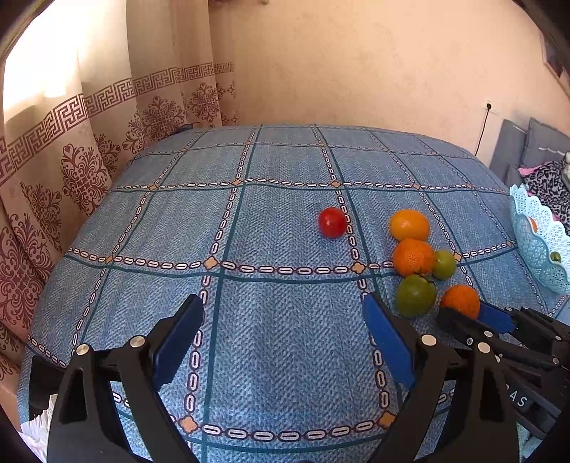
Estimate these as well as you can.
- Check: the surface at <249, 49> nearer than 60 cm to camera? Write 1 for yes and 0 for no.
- 0
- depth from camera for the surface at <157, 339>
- 6.7 cm
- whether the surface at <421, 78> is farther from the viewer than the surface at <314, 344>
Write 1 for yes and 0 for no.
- 1
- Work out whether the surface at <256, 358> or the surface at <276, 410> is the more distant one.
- the surface at <256, 358>
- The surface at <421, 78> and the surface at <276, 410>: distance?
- 132.5 cm
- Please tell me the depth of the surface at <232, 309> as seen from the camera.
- 15.4 cm
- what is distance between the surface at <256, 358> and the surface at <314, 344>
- 4.1 cm
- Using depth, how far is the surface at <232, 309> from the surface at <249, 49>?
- 111.1 cm
